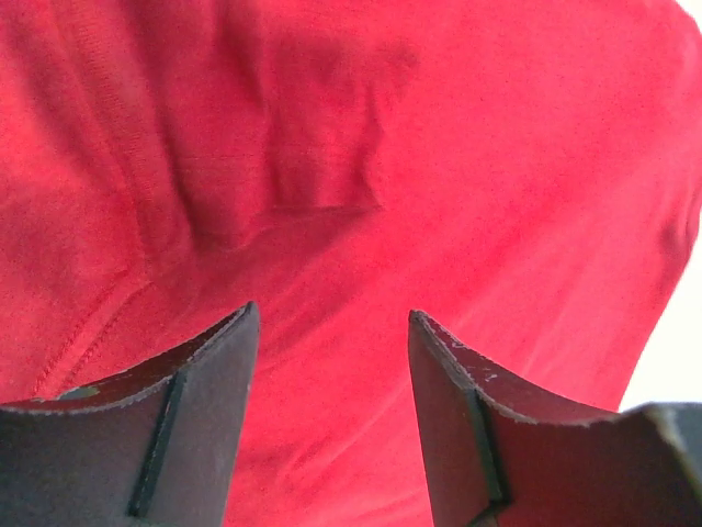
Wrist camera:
* **TCP approach offset of the red cloth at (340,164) (inches):** 2.7
